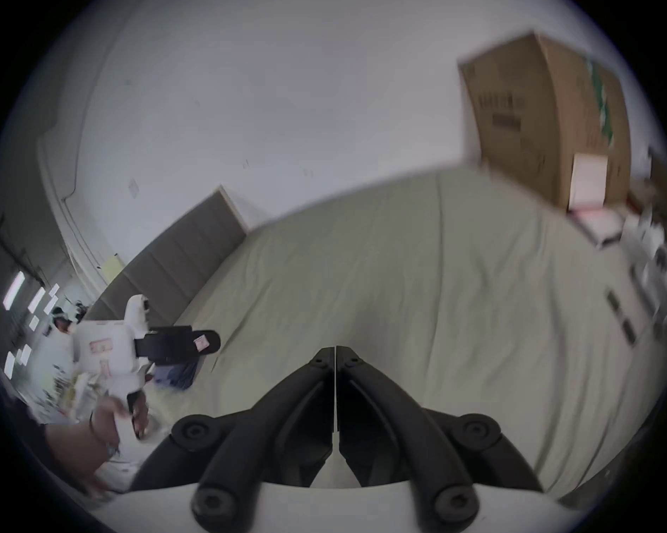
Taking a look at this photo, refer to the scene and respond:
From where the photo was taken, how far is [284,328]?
43.8cm

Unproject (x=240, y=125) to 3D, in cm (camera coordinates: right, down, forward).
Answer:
(-52.6, -80.0, 87.2)

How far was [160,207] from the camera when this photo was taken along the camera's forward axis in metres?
1.374

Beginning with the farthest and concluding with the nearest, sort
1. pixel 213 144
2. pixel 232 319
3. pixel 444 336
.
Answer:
pixel 213 144 → pixel 232 319 → pixel 444 336

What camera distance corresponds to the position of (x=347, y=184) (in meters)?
1.028

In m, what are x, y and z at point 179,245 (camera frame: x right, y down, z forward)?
(-0.783, -0.109, 0.826)

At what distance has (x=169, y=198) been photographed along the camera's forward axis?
128.5 centimetres

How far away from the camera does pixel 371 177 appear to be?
97.6 cm

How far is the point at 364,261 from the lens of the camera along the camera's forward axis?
50.8 centimetres

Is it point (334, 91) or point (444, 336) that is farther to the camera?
point (334, 91)

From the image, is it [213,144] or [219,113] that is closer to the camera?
[219,113]

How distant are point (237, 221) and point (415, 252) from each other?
1179 mm

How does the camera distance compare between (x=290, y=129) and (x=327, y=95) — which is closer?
(x=327, y=95)

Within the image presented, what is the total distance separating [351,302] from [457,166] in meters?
0.853

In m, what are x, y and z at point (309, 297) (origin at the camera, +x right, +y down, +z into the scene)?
(-0.060, 0.076, 0.487)

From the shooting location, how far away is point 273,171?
1047mm

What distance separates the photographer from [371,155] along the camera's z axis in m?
0.900

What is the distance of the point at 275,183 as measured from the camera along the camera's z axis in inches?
43.14

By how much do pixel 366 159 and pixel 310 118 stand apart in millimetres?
359

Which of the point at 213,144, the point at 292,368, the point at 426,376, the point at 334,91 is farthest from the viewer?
the point at 213,144

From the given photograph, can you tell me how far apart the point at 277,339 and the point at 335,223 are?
49.4cm

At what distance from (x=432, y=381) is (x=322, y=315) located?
0.259 meters

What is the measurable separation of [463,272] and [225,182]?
1.382 m
